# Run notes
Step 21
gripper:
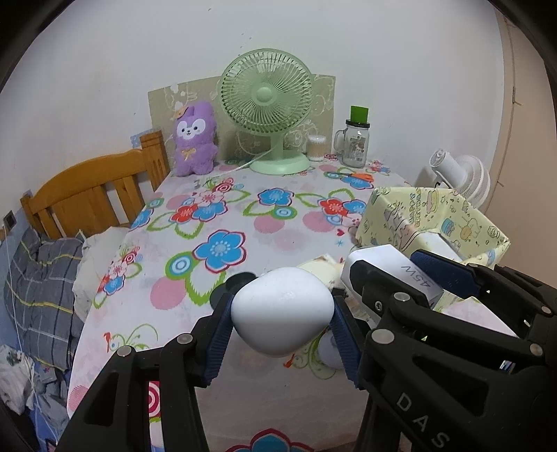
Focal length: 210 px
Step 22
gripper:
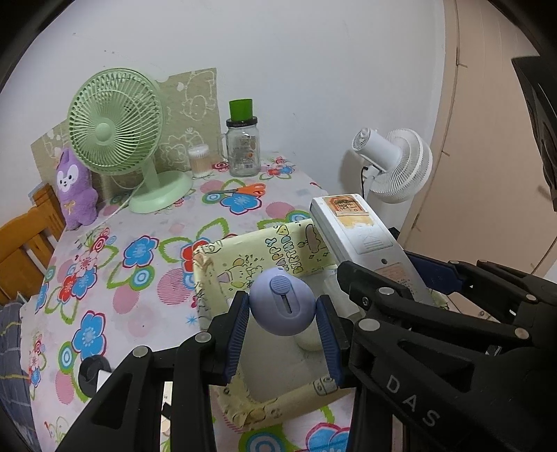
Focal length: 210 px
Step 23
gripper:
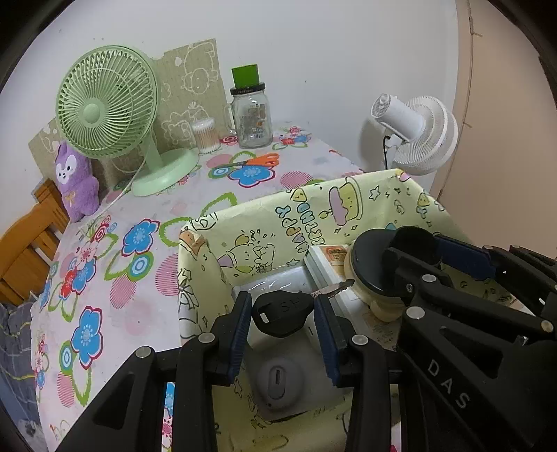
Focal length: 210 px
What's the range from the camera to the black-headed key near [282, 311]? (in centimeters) 11.3 cm
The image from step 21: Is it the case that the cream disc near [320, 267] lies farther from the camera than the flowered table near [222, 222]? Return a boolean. false
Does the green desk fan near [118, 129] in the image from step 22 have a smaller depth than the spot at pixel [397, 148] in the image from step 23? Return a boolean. true
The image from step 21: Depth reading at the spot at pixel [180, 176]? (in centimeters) 56.8 cm
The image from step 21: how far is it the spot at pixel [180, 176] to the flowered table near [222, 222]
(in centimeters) 31.4 cm
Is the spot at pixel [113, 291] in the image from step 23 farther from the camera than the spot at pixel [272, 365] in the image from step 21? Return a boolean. true
